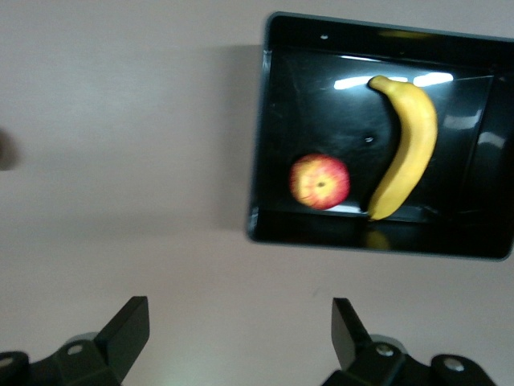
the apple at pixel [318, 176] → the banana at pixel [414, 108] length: 0.148 metres
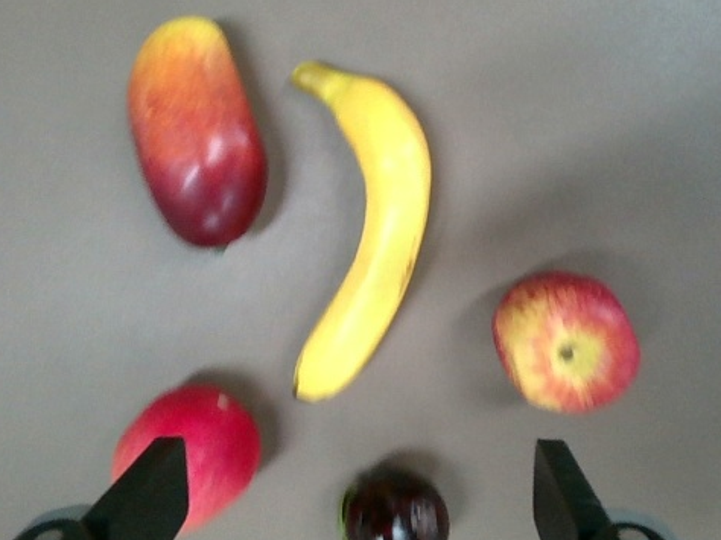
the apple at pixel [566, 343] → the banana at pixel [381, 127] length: 0.144 metres
